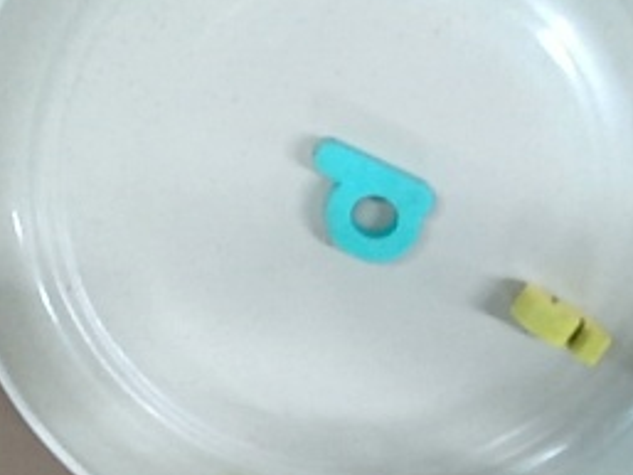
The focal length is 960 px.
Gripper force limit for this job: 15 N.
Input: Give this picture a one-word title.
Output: Letters
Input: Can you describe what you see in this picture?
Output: A turquoise piece shaped like a letter b or d and a small yellow piece are lying on a pale, shiny plate.
Input: how far away is point (x=1, y=333) from point (x=55, y=146)
(in cm) Answer in JSON.
Output: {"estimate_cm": 4.8}
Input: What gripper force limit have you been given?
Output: My gripper force limit is 15 N.
Input: If you stretched a string from the beige plate at (x=262, y=15) straight to point (x=82, y=178), how long would it be? (in cm) Answer in JSON.
Output: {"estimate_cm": 5.9}
Input: how far is point (x=50, y=291) from point (x=501, y=419) in real life
(in cm) Answer in JSON.
Output: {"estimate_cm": 12.3}
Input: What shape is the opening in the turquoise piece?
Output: A round hole
Input: What is the Euclidean distance between point (x=116, y=392) and point (x=35, y=463)? (in cm) Answer in JSON.
Output: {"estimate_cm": 3.8}
